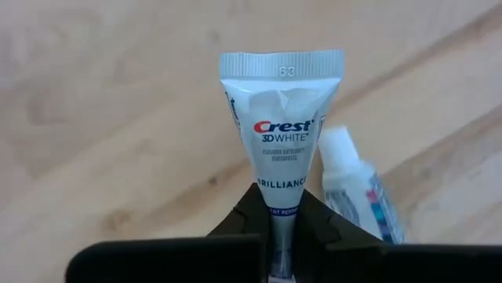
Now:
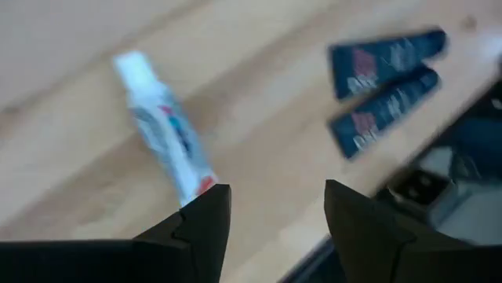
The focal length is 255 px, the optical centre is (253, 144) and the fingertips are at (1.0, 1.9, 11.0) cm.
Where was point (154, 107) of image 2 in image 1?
[358, 191]
